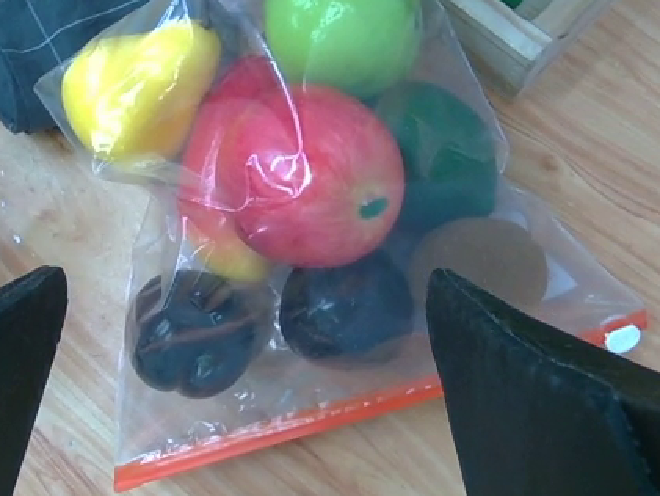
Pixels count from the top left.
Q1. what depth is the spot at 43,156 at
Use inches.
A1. 14.5 in

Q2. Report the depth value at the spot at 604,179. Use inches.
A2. 13.4 in

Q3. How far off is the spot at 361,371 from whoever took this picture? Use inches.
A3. 13.0 in

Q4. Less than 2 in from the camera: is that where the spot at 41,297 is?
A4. no

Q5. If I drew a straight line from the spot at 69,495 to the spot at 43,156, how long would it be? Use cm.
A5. 20.2 cm

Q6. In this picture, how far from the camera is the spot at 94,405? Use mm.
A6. 341 mm

